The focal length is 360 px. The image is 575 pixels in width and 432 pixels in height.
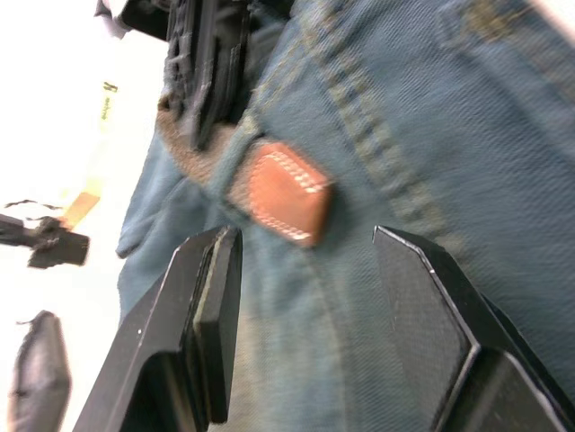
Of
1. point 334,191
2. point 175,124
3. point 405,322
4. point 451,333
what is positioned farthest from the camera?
point 175,124

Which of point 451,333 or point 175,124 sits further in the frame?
point 175,124

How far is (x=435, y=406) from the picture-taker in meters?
0.069

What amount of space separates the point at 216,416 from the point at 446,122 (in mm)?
101

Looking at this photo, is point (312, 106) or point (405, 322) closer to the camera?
point (405, 322)

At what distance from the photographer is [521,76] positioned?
96 mm

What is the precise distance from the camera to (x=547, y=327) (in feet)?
0.240

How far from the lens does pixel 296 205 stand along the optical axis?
13.7 centimetres

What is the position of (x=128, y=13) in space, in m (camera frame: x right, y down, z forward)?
(-0.082, -0.105, 0.184)

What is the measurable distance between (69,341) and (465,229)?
20.68 inches

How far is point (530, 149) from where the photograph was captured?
0.090 metres

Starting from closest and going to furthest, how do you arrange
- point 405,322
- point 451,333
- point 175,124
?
point 451,333, point 405,322, point 175,124

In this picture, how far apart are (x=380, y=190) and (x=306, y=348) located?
6.4 cm

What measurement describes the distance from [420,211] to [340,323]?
1.84 inches

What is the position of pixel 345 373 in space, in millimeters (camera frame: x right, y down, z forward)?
(20, 52, 115)

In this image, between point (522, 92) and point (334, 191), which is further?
point (334, 191)

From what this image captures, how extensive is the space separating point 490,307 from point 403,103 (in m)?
0.077

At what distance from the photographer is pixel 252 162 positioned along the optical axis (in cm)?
15.6

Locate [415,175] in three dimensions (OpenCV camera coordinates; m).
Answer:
(0.042, -0.013, 0.113)

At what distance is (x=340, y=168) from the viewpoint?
5.22 inches

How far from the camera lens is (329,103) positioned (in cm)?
13.7

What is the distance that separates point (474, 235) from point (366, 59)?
76mm

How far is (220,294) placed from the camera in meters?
0.065
